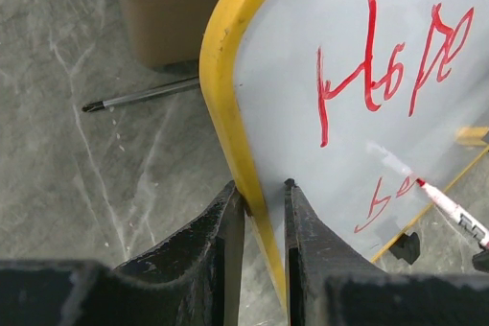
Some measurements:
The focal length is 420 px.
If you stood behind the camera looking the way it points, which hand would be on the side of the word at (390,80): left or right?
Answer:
right
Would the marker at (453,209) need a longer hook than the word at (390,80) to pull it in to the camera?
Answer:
yes
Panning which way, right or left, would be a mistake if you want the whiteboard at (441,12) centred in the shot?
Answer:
left
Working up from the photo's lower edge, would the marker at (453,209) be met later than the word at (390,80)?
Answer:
no
